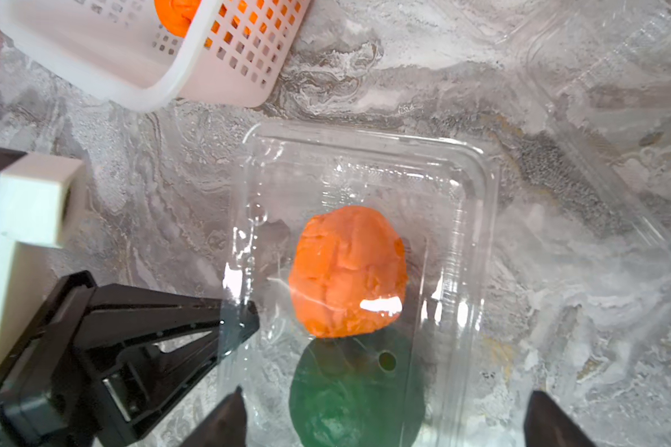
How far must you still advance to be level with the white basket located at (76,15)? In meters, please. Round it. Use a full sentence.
The forward offset of the white basket located at (76,15) from the gripper's fingertips along the gripper's axis is 0.33 m.
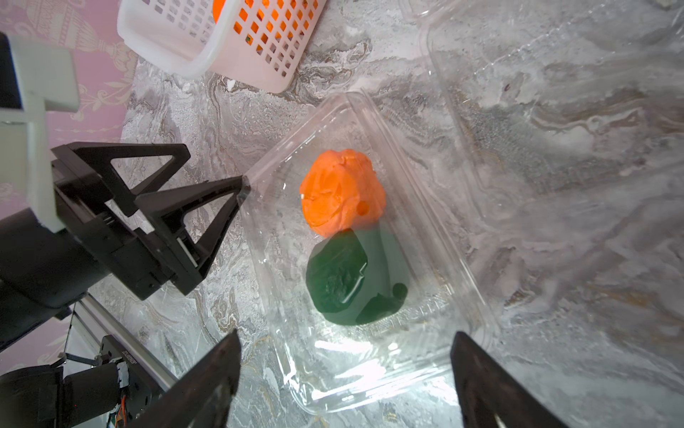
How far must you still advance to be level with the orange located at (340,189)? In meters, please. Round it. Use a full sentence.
The forward offset of the orange located at (340,189) from the gripper's fingertips along the gripper's axis is 0.09 m.
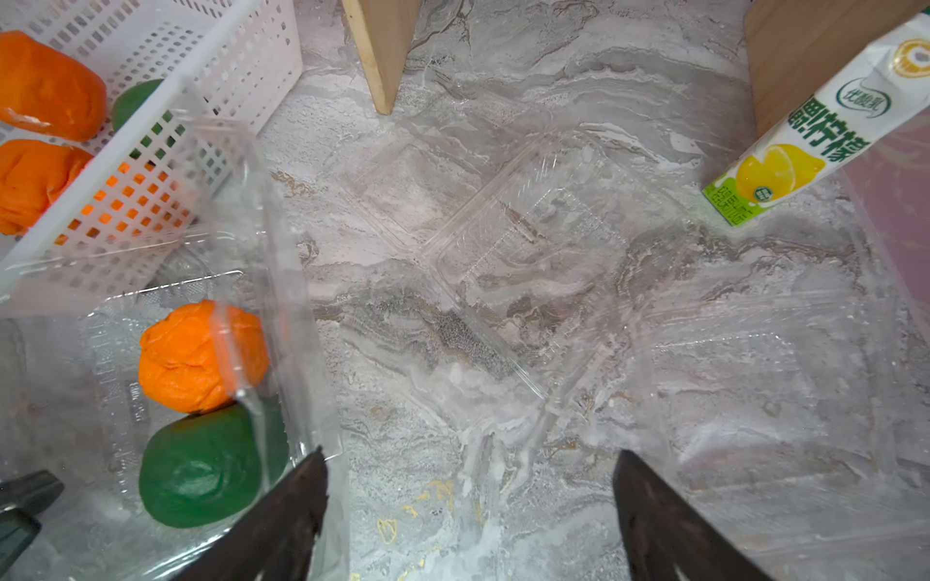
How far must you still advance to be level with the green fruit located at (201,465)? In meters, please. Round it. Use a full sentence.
The forward offset of the green fruit located at (201,465) from the gripper's fingertips along the gripper's axis is 0.06 m.
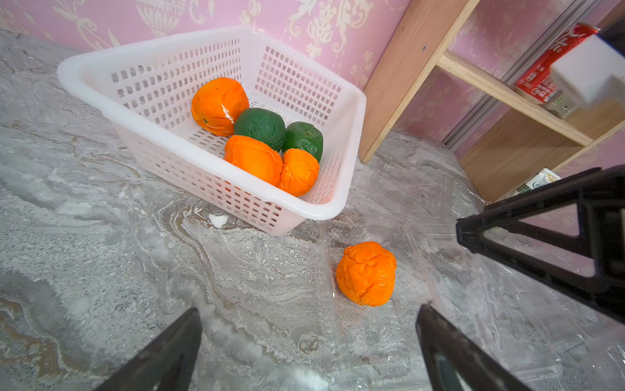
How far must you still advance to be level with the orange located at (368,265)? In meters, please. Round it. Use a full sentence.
The forward offset of the orange located at (368,265) from the gripper's fingertips along the gripper's axis is 0.11 m.
